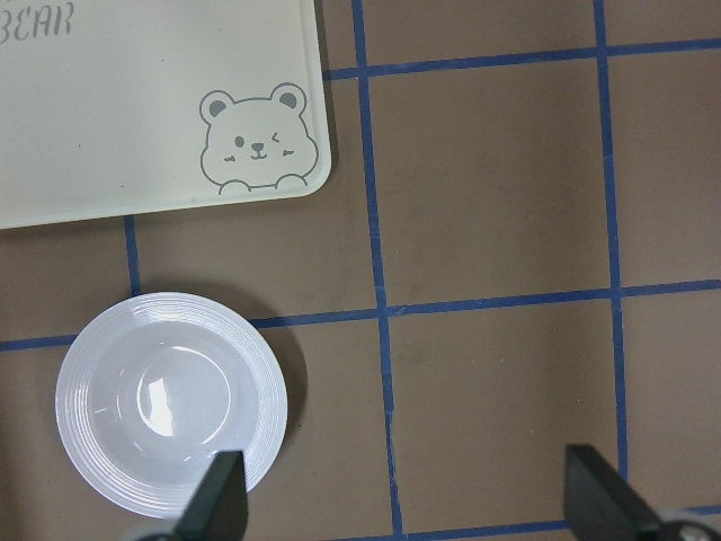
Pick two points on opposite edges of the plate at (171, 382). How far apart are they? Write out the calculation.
True span ≈ 22.2 cm
Edges: (62, 441), (277, 362)
Span in pixels = sqrt((277 - 62)^2 + (441 - 362)^2) = 229 px
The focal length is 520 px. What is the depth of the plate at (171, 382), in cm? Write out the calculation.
Distance = focal length * true span / span in pixels = 520 * 22.2 / 229 = 50.4 cm
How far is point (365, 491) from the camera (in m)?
0.547
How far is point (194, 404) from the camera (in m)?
0.533
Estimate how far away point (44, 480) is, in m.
0.545
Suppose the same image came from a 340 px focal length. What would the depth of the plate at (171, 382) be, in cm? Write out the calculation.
Distance = focal length * true span / span in pixels = 340 * 22.2 / 229 = 33.0 cm
